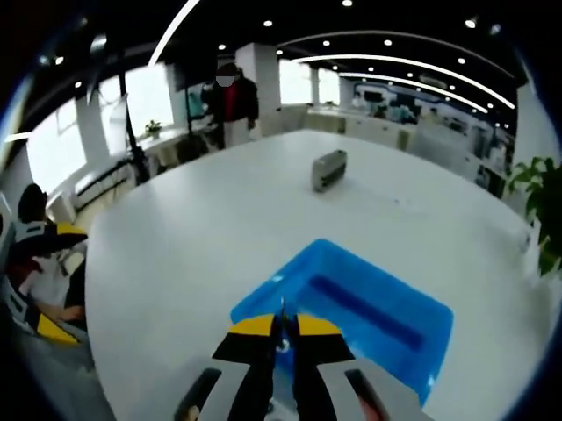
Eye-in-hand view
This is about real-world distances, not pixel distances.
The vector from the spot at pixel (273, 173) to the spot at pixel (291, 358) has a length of 42.5 cm.
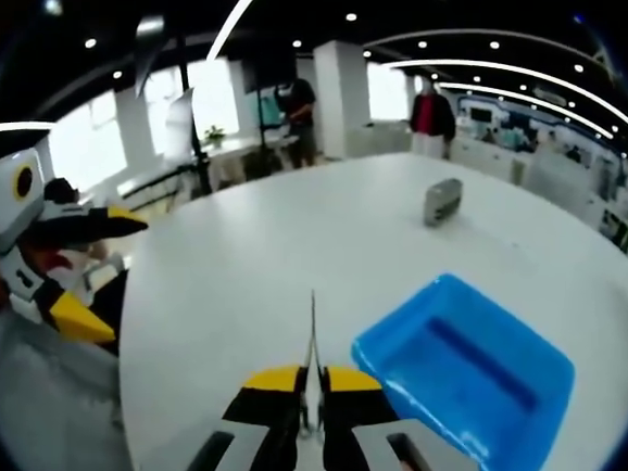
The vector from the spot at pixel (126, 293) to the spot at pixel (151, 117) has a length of 401.6 cm.
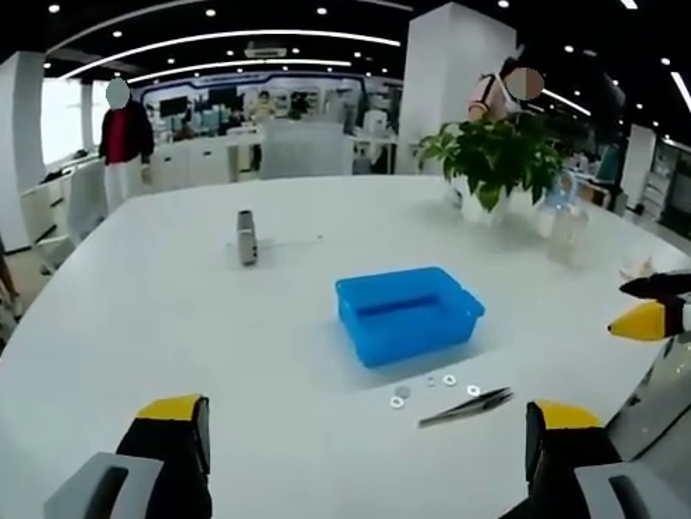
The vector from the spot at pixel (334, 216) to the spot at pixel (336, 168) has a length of 121.7 cm.
